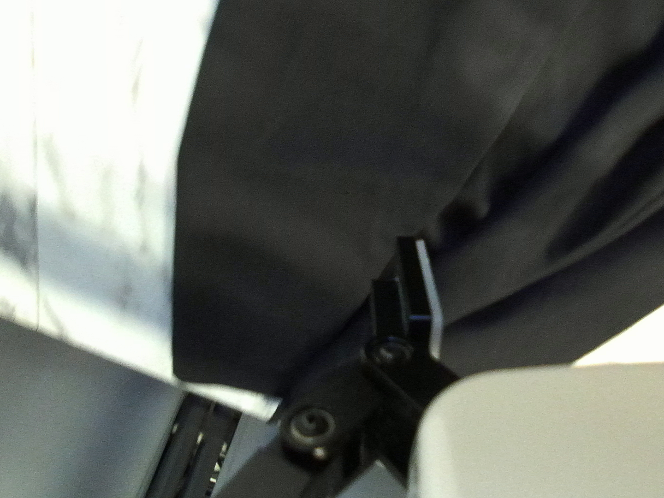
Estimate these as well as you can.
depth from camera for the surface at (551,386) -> Approximately 77 mm
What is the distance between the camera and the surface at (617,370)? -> Approximately 79 mm
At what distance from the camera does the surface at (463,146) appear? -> Approximately 177 mm
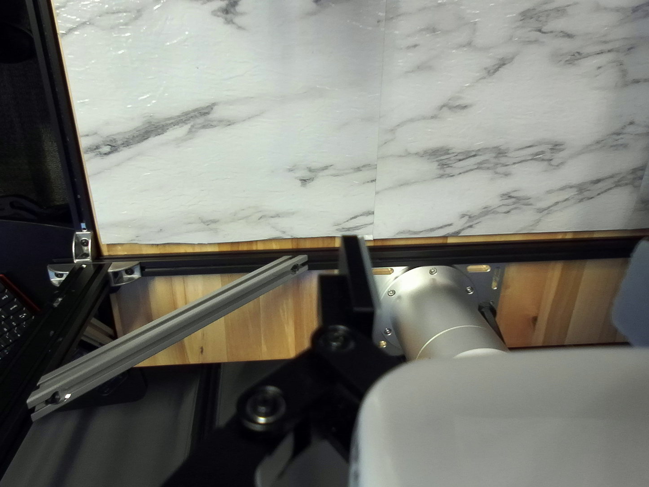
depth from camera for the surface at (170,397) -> Approximately 999 mm
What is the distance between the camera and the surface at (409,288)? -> Approximately 557 mm
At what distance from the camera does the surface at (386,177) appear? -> Approximately 524 mm
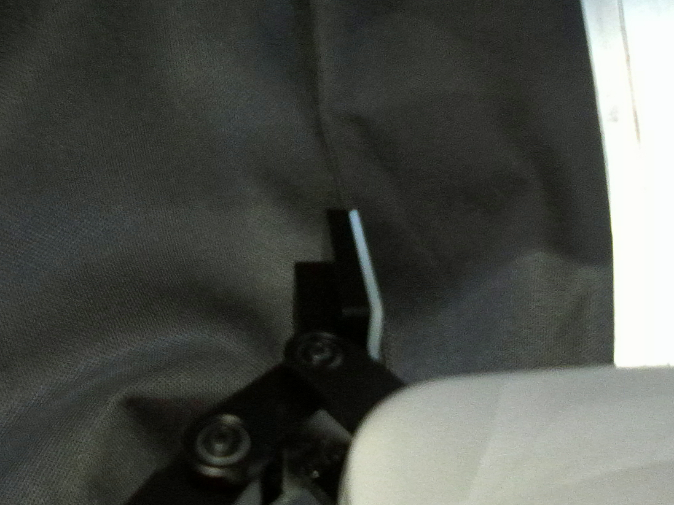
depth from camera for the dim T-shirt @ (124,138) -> Approximately 160 mm
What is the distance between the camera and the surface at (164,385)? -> Approximately 165 mm
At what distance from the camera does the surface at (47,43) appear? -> Approximately 151 mm
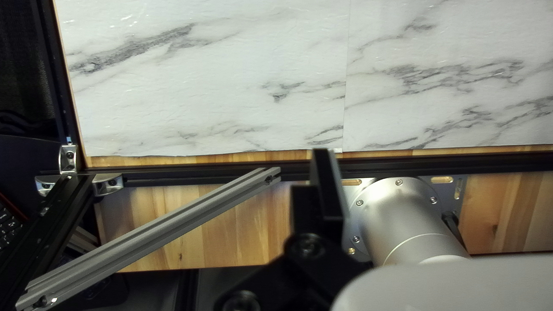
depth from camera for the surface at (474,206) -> Approximately 598 mm
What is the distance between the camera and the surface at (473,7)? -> Approximately 492 mm
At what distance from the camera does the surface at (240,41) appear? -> Approximately 485 mm
